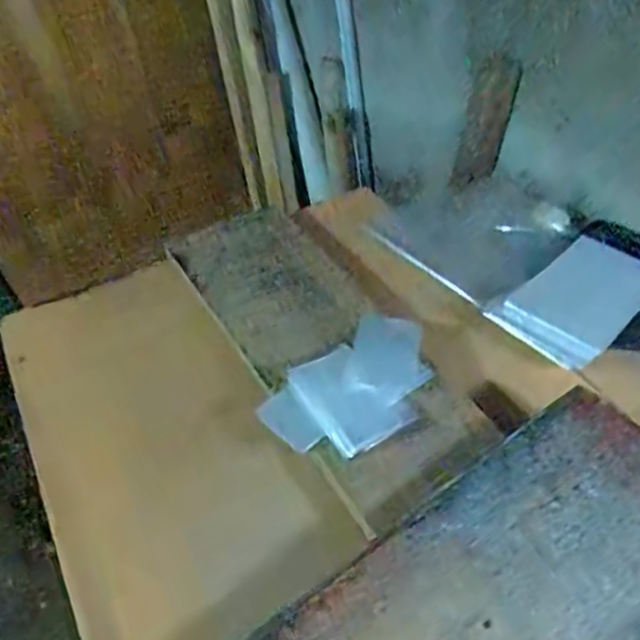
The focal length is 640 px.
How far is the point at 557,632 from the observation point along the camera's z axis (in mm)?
449

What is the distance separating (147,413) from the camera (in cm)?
68.2

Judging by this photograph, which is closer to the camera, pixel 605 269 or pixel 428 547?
pixel 428 547

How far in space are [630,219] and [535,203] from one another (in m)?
0.118

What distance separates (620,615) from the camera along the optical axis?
453mm

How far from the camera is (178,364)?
0.691 meters

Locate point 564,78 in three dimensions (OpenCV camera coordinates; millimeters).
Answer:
(329, -324, 864)

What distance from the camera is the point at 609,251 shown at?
798 mm

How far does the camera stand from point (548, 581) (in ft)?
1.551

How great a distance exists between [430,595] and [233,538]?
0.191m

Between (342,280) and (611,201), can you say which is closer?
(342,280)

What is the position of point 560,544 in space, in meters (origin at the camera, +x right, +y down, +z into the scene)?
(0.184, 0.172, 0.491)

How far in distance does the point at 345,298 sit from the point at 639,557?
38.5cm

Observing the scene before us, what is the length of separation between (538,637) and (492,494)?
11.1cm

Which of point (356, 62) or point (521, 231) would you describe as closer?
point (521, 231)

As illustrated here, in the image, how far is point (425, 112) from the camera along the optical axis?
48.46 inches

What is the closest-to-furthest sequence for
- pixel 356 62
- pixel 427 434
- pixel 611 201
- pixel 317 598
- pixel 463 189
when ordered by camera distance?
pixel 317 598 → pixel 427 434 → pixel 611 201 → pixel 463 189 → pixel 356 62

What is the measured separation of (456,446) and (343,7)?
949mm

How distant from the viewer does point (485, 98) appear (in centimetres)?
92.1

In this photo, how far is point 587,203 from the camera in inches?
33.19

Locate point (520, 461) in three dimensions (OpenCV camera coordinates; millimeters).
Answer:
(170, 120, 544)

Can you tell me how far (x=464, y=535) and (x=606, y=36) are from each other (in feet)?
2.245

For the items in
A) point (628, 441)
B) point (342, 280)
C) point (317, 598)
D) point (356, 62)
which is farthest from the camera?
point (356, 62)
